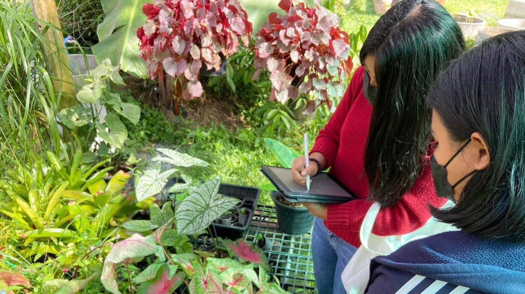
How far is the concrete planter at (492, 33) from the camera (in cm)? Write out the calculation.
Endpoints: (476, 42), (513, 29)
Actual size ≈ 38.8 cm
Size in pixels = √((513 − 476)² + (42 − 29)²) = 39 px
Focal length ≈ 390 px
Depth = focal length × actual size / size in pixels = 390 × 38.8 / 39 = 388.0 cm
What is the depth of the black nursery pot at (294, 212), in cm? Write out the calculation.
Endpoints: (270, 194), (314, 218)
Actual size ≈ 26.4 cm
Size in pixels = √((314 − 270)² + (218 − 194)²) = 50 px
Depth = focal length × actual size / size in pixels = 390 × 26.4 / 50 = 205.9 cm
